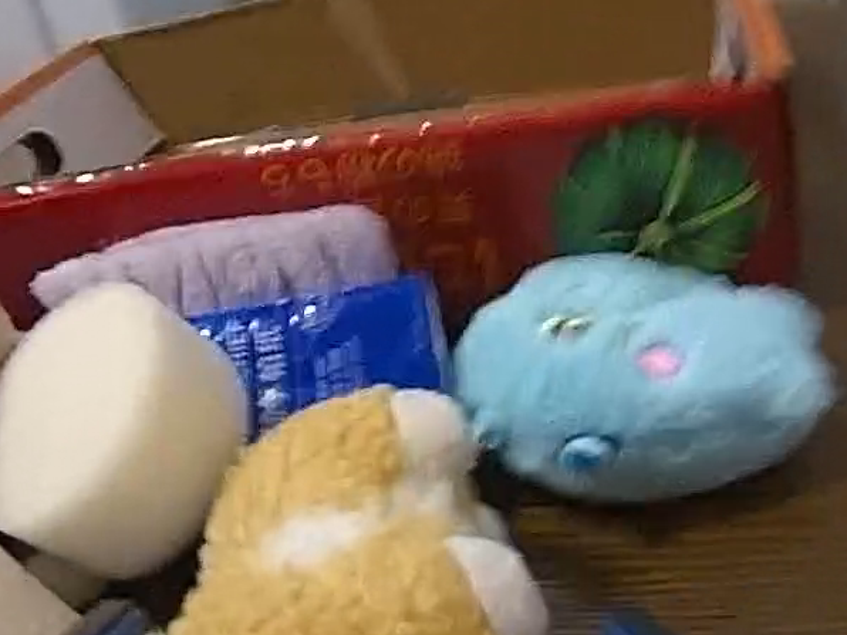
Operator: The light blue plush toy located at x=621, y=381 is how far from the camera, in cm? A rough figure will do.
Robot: 22 centimeters
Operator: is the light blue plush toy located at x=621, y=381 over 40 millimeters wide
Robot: yes
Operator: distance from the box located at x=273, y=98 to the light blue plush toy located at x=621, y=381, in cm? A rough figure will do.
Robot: 36 centimeters
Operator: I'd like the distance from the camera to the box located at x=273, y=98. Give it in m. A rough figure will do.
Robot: 0.53 meters
